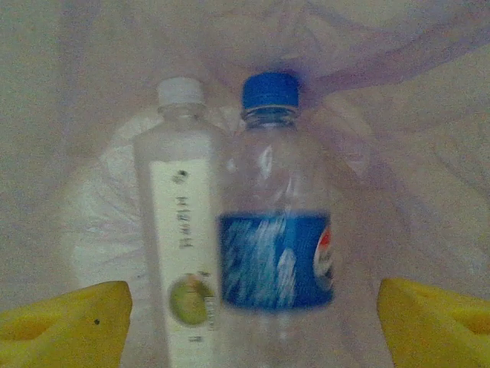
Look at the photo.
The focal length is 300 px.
### Suppose a straight sweep across the picture passes the blue cap seen at <266, 88> and then the bottle seen at <178, 161>. Does it end on the left or right side?
Left.

### An arm moving in from the image's right side grabs the first object it reaches horizontally. Which is it, the blue cap seen at <266, 88> or the white cap seen at <181, 90>?
The blue cap.

